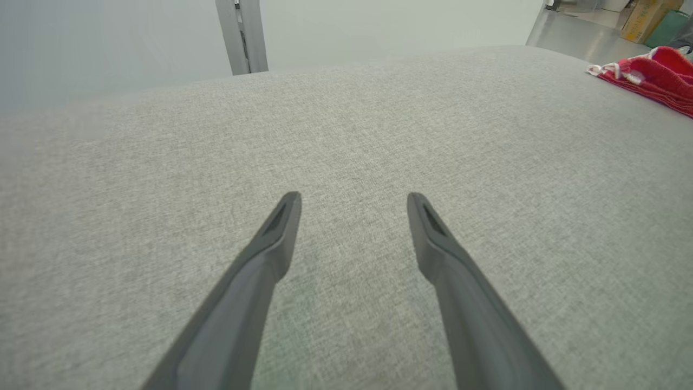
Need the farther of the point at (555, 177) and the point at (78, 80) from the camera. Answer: The point at (78, 80)
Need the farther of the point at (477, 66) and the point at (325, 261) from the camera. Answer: The point at (477, 66)
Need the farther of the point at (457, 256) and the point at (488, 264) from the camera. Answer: The point at (488, 264)
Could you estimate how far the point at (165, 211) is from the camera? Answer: Approximately 13.5 centimetres
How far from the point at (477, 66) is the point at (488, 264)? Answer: Approximately 31.5 centimetres
